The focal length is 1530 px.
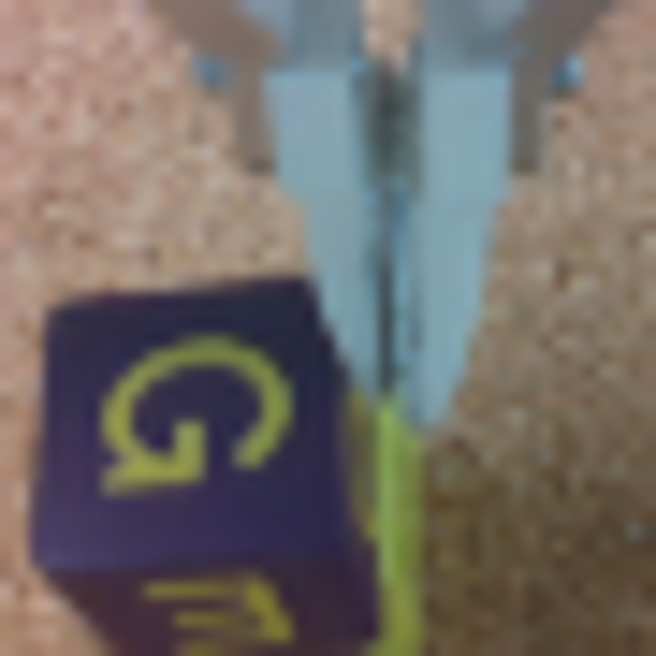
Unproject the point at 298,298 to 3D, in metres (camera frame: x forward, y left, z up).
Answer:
(0.183, 0.003, 0.003)

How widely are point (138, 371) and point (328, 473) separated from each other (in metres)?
0.03

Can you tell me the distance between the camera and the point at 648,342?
251 millimetres

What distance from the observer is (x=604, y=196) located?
0.877 feet

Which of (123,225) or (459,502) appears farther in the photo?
(123,225)

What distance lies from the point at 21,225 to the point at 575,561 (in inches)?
4.66

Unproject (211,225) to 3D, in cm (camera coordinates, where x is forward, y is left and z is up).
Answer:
(27.6, 2.1, 1.8)

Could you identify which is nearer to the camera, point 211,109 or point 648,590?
point 648,590

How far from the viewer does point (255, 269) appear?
0.884 ft

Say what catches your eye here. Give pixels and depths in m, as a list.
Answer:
- yellow cube (269,619): 0.186 m

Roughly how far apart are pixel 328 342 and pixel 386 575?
3.8cm

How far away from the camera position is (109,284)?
27.2cm

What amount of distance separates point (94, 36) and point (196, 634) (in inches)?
6.03

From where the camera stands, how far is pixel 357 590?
0.18 m

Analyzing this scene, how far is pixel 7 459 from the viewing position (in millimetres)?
257

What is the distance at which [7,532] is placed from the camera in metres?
0.25

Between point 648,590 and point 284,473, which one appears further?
point 648,590

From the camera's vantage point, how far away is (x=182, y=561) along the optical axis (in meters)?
0.17
